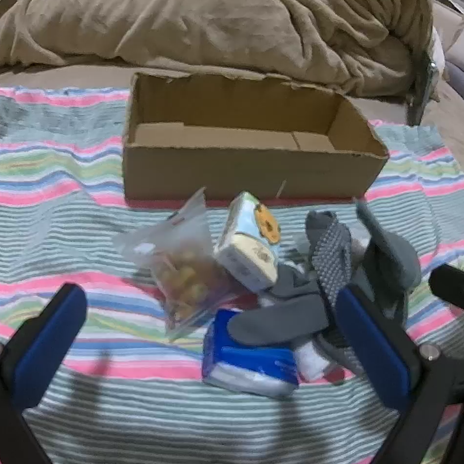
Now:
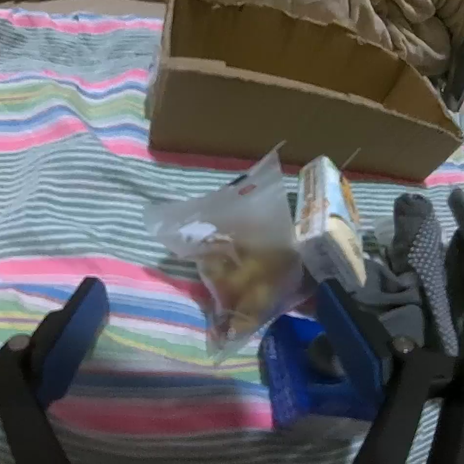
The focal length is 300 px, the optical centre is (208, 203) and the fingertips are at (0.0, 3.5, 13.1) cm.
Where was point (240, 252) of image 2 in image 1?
[174, 261]
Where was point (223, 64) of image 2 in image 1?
[181, 124]
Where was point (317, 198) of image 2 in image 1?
[232, 222]
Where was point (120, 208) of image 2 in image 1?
[106, 241]
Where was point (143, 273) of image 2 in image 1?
[120, 281]
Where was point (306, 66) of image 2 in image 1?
[250, 115]
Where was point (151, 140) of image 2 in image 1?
[126, 193]
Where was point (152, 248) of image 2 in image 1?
[127, 266]
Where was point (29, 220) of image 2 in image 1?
[45, 251]
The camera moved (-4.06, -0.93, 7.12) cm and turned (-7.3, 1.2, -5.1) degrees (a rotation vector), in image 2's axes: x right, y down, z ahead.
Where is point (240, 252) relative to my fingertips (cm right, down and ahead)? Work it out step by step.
Match in image 1: (174, 261)
Lens distortion: small
Without the rotation = (174, 261) rotated by (7.3, -1.2, 5.1) degrees = (165, 219)
Disparity in x = 165 - 240 = -75 px
Pixels from centre = 165 - 208 = -43 px
Depth = (focal length · move right - pixels from centre · move ahead) / disparity = (300 · (-4.06) - (-43) · 7.12) / (-75) = (-1218 - (-306.16)) / (-75) = -911.84 / (-75) = 12.2 cm
Right of the camera = (x - centre x) · depth / focal length = (240 - 208) · 12.2 / 300 = 1.3 cm
Down from the camera = (y - centre y) · depth / focal length = (252 - 203) · 12.2 / 300 = 2.0 cm
From the fingertips = (right, down, depth) - fingertips = (1.3, 2.0, 12.2) - (0.0, 3.5, 13.1) = (1.3, -1.5, -0.9) cm
Between the fingers? maybe
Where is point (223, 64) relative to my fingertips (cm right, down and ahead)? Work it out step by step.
Match in image 1: (181, 124)
Lens distortion: too large to triangulate
Depth by eye ≈ 24.8 cm
Right of the camera ≈ 1.3 cm
Down from the camera ≈ -12.5 cm
From the fingertips = (right, down, depth) - fingertips = (1.3, -12.5, 24.8) - (0.0, 3.5, 13.1) = (1.3, -16.0, 11.7) cm
Between the fingers? no
